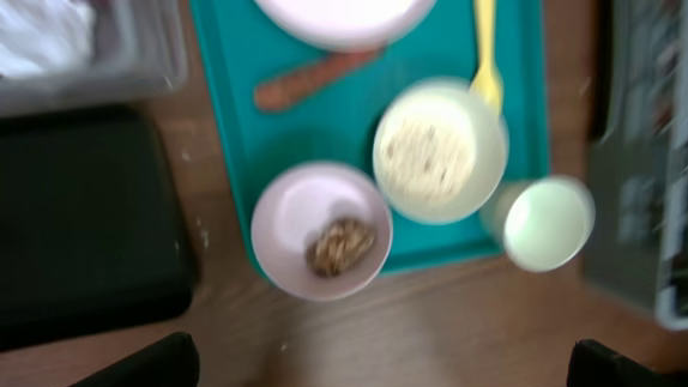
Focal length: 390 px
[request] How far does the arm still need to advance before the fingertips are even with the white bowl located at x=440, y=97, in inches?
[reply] 11.4 inches along the approach axis.
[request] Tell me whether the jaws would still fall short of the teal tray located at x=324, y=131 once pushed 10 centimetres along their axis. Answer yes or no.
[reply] Yes.
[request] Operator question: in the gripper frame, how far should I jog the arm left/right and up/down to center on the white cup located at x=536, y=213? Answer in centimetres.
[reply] The gripper should go 13.0 centimetres to the right and 7.2 centimetres down.
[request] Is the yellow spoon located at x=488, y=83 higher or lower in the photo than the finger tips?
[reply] The yellow spoon located at x=488, y=83 is higher in the photo.
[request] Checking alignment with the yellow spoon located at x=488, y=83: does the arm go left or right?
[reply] It's right for the yellow spoon located at x=488, y=83.
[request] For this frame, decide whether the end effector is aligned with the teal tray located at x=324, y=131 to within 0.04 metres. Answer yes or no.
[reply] No.
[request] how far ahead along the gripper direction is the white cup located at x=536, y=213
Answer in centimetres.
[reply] Looks like 23.0 centimetres.
